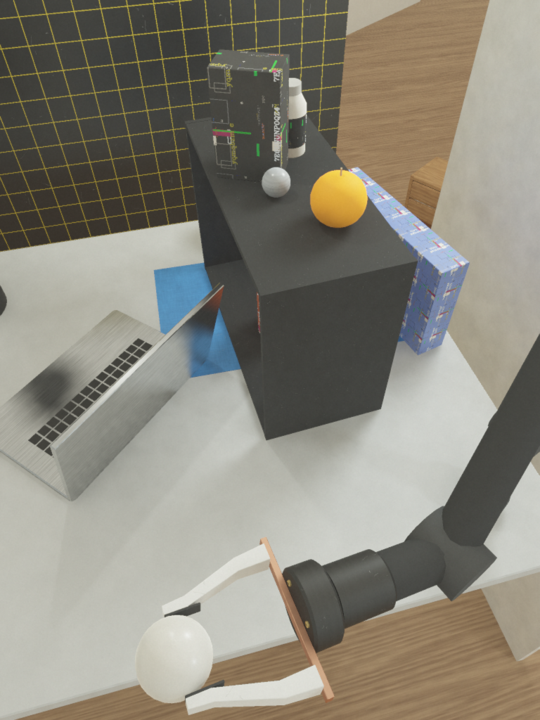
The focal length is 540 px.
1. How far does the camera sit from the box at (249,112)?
28.1 inches
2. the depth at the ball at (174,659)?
14.7 inches
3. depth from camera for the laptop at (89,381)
37.2 inches
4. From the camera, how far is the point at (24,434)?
34.5 inches
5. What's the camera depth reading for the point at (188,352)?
33.8 inches
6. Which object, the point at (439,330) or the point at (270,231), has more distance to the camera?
the point at (439,330)
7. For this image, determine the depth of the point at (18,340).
40.4 inches
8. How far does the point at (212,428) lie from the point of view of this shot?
35.2 inches
